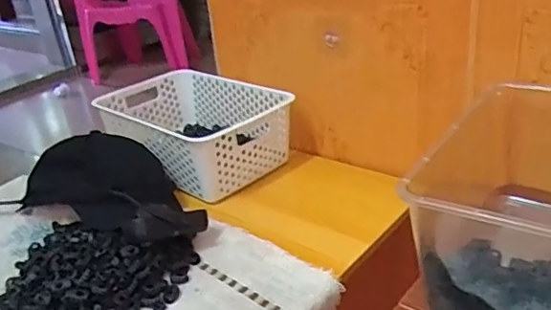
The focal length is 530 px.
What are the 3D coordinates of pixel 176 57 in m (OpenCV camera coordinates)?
(-0.498, -0.488, 2.688)

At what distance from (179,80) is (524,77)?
58.7 cm

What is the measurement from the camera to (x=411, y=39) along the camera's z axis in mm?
701

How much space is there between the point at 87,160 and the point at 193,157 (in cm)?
16.1

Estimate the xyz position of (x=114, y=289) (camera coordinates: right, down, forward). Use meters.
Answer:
(-0.178, 0.149, 0.591)

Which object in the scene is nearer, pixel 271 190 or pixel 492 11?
pixel 492 11

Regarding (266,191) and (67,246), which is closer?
(67,246)

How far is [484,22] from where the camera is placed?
63.7 centimetres

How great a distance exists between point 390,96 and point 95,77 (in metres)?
2.292

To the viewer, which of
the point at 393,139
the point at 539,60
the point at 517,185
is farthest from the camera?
the point at 393,139

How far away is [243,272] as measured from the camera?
631 mm

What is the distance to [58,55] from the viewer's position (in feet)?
8.929

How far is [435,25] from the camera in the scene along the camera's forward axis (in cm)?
67.9

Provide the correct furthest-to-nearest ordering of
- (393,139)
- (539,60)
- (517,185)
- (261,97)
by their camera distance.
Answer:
1. (261,97)
2. (393,139)
3. (517,185)
4. (539,60)

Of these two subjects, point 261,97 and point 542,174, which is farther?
point 261,97

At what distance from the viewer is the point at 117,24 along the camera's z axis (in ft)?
8.861

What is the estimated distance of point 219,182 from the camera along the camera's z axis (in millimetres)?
759

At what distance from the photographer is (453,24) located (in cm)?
66.3

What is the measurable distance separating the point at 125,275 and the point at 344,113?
0.410 metres

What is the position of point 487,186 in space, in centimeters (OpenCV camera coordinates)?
(28.3, 4.2, 71.4)

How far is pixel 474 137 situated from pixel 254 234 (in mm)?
313

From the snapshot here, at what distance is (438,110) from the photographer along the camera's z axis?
714 mm

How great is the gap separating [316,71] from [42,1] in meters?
2.197
